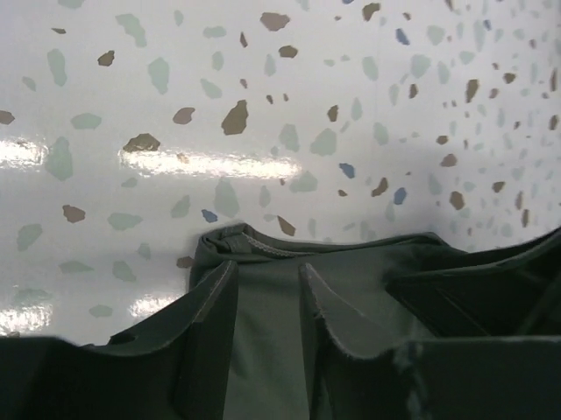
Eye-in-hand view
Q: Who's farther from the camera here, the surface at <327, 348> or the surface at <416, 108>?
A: surface at <416, 108>
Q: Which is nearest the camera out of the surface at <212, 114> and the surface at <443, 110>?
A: surface at <212, 114>
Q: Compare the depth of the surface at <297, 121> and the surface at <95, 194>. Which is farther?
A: surface at <297, 121>
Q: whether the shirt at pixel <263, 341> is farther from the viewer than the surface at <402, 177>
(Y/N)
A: N
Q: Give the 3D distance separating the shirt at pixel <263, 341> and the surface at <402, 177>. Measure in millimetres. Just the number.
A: 169
